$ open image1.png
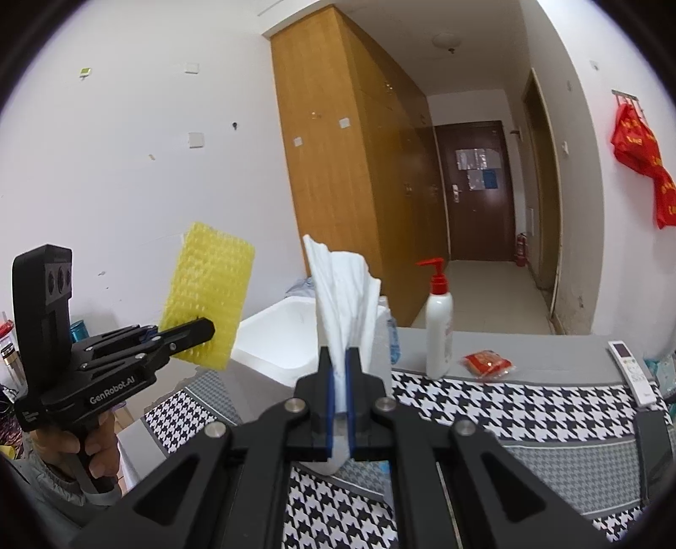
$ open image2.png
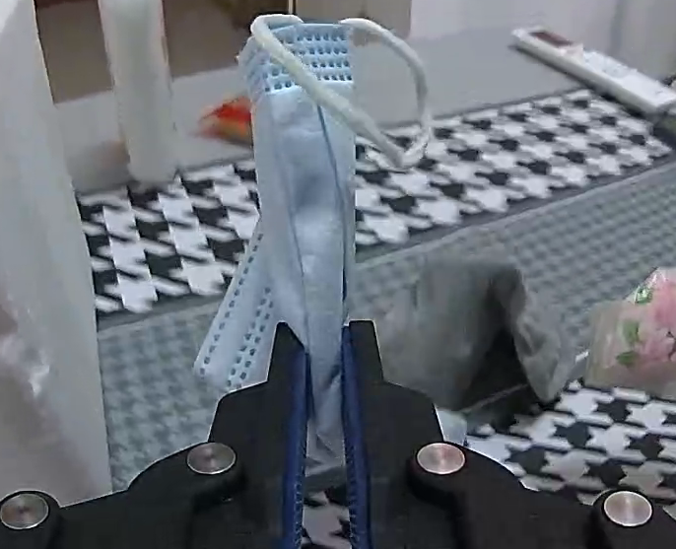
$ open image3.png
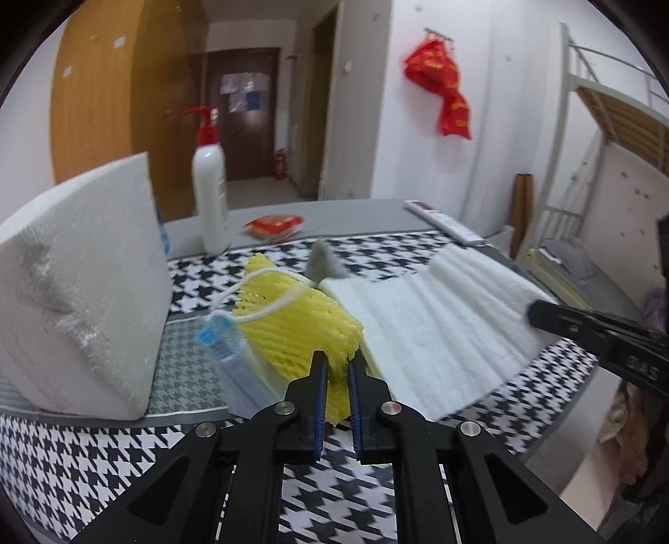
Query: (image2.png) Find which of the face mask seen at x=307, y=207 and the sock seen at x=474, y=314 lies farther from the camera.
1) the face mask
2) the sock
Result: 2) the sock
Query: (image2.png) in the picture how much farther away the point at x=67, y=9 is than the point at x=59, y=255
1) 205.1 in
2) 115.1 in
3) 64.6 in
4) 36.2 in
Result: 2) 115.1 in
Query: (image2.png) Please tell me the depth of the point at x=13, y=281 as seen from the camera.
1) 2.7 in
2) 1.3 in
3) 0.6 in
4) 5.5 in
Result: 4) 5.5 in
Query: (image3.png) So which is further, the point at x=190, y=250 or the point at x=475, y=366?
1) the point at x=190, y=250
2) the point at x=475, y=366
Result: 1) the point at x=190, y=250
